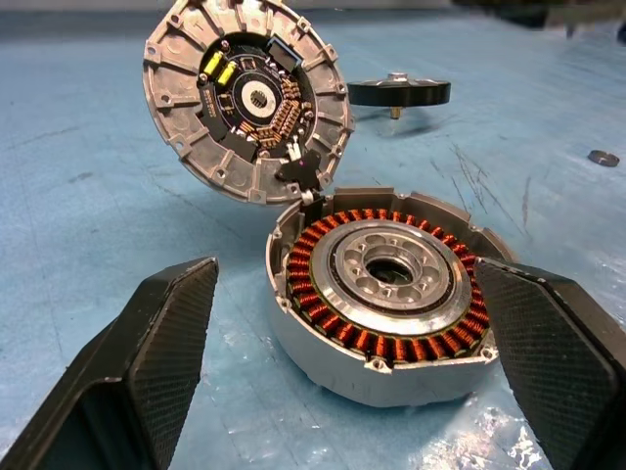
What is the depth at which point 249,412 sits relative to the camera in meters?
0.130

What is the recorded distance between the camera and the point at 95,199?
0.690 feet

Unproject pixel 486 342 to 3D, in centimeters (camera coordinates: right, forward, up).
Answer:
(6.0, 13.0, -3.5)

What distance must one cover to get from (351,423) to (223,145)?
0.114 m

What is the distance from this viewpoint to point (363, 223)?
16.6 cm

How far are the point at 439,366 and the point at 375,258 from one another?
0.056 metres

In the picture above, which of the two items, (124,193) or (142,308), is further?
(124,193)

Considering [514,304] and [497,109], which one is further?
[497,109]

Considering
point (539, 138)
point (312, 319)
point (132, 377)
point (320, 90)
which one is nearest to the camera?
point (132, 377)

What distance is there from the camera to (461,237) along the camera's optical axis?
167 mm

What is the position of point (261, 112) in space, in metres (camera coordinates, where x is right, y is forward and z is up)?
(-0.021, 0.166, 0.056)

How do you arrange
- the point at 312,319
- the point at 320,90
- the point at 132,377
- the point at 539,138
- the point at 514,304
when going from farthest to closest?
the point at 539,138, the point at 320,90, the point at 312,319, the point at 514,304, the point at 132,377

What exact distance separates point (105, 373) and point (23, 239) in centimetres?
16.3

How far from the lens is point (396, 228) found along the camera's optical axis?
16.6 centimetres

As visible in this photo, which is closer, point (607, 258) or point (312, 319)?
point (312, 319)

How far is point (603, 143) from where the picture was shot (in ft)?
1.108

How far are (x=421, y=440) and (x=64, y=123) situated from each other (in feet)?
0.980

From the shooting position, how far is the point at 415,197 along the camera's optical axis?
17.7 centimetres

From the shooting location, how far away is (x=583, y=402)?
6.3cm

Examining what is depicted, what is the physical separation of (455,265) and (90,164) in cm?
21.7

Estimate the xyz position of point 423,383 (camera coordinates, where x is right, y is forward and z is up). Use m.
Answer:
(0.034, 0.116, -0.043)

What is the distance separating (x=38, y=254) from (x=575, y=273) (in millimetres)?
263

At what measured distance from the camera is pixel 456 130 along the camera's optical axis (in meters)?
0.327
